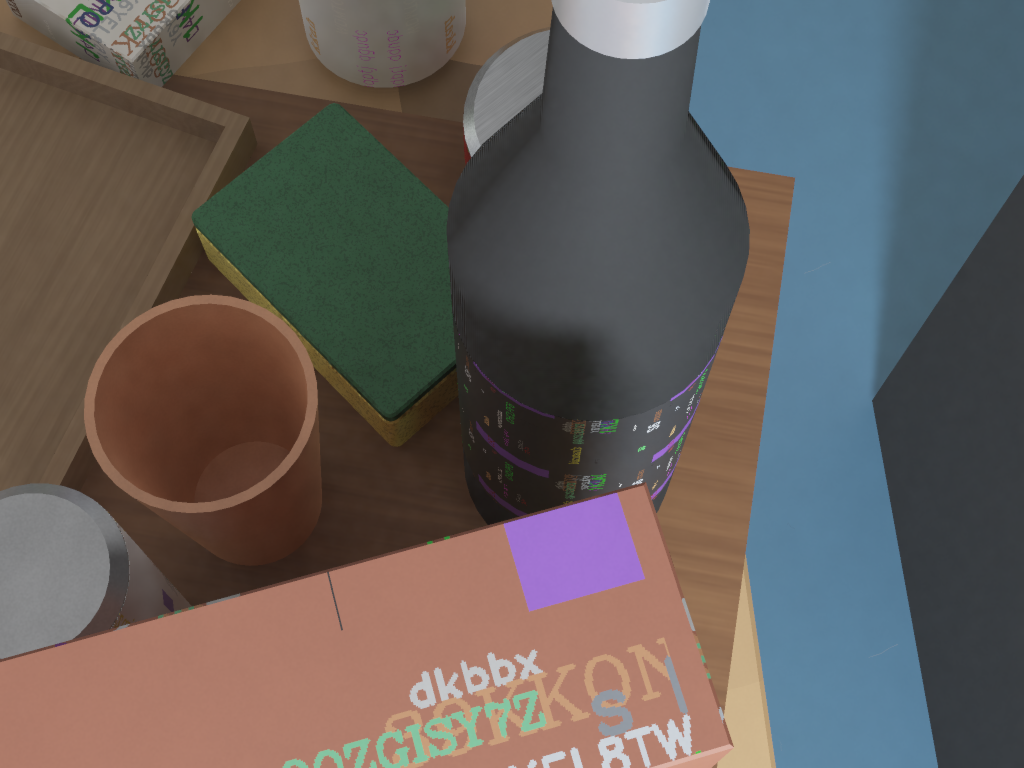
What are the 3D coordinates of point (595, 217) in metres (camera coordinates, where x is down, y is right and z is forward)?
(-0.036, 0.018, 0.322)

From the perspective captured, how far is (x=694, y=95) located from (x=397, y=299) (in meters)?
1.04

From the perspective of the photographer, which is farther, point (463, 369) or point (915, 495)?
point (915, 495)

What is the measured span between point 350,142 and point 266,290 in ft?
0.22

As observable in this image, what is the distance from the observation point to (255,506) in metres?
0.44

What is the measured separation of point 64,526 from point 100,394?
6.1 cm

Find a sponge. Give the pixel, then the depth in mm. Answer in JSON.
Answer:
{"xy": [346, 266], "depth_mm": 532}

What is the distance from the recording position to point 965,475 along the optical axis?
45.08 inches

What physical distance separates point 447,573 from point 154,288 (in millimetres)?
282

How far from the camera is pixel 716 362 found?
0.56 metres

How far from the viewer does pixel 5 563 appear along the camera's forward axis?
0.39m

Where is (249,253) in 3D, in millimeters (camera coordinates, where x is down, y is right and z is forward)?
(-47, -95, 533)

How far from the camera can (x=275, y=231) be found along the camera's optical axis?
1.760 ft

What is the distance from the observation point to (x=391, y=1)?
0.54m

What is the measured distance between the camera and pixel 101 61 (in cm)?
59.0

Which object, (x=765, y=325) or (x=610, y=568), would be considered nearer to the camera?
(x=610, y=568)

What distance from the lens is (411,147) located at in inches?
23.20

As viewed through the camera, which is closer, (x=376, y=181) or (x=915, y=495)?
(x=376, y=181)
